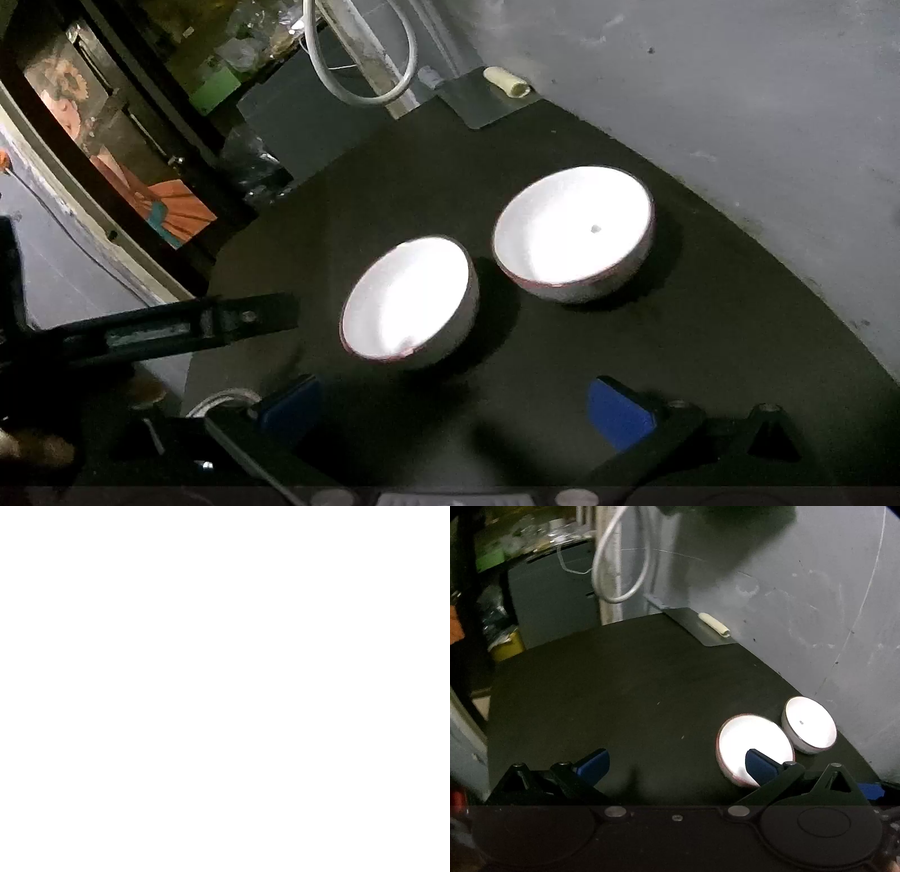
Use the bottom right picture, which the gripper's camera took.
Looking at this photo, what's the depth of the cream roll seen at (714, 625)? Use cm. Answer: The camera is 42.4 cm from the cream roll seen at (714, 625).
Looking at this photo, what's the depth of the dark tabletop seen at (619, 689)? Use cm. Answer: The camera is 29.2 cm from the dark tabletop seen at (619, 689).
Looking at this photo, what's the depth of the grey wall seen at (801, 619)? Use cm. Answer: The camera is 27.6 cm from the grey wall seen at (801, 619).
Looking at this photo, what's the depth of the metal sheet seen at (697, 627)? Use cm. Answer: The camera is 43.1 cm from the metal sheet seen at (697, 627).
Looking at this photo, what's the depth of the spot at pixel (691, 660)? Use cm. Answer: The camera is 35.6 cm from the spot at pixel (691, 660).
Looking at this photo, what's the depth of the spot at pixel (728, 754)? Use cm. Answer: The camera is 19.8 cm from the spot at pixel (728, 754).
